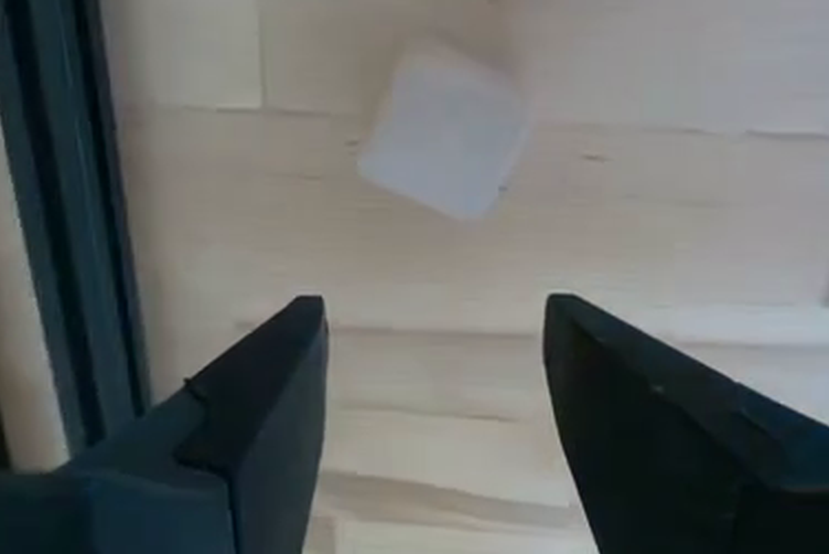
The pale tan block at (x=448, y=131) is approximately 3.8 centimeters in width.
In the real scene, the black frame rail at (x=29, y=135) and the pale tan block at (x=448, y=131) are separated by 10.6 centimeters, point to point.
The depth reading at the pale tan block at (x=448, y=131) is 18.4 centimeters.
